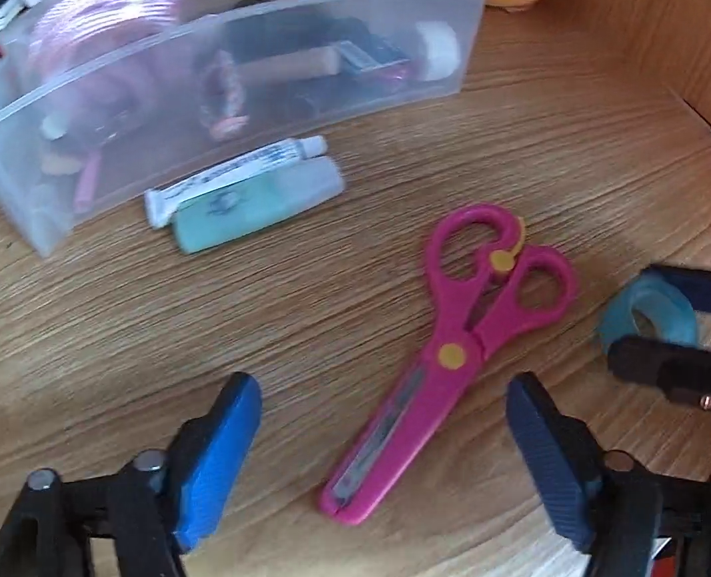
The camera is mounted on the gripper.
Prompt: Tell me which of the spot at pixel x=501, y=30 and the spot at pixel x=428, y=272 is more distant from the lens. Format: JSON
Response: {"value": "spot at pixel x=501, y=30"}

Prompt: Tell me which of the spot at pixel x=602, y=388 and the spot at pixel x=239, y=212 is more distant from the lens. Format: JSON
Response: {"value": "spot at pixel x=239, y=212"}

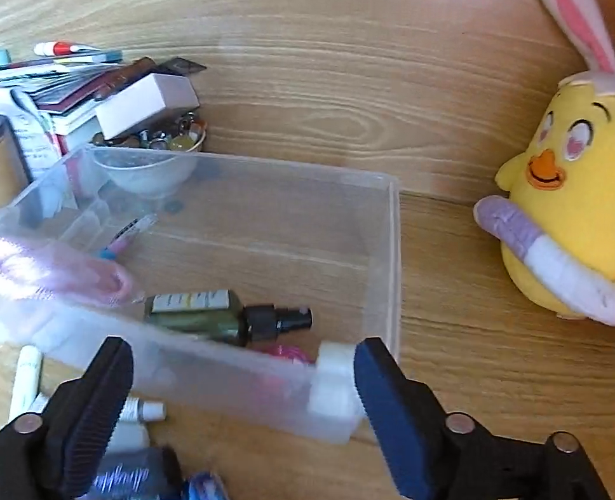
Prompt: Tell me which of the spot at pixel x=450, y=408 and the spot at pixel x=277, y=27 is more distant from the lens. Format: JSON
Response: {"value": "spot at pixel x=277, y=27"}

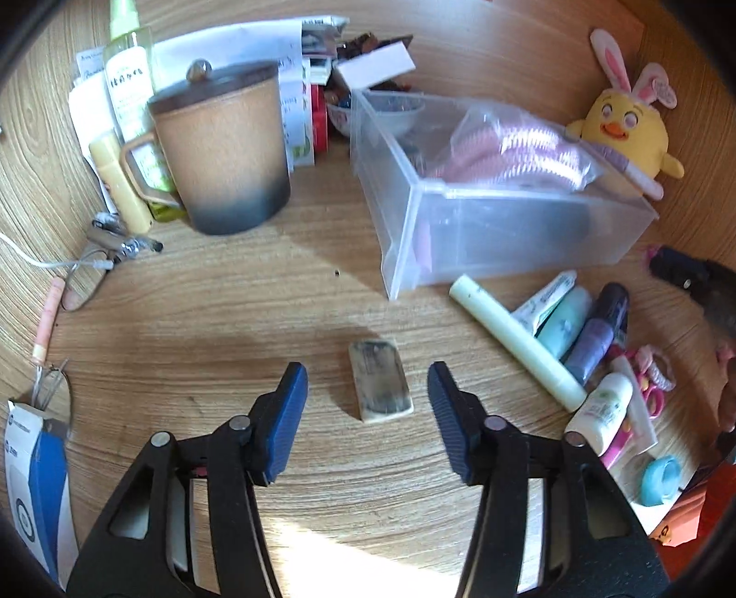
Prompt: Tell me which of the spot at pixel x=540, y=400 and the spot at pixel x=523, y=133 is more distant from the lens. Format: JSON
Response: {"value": "spot at pixel x=540, y=400"}

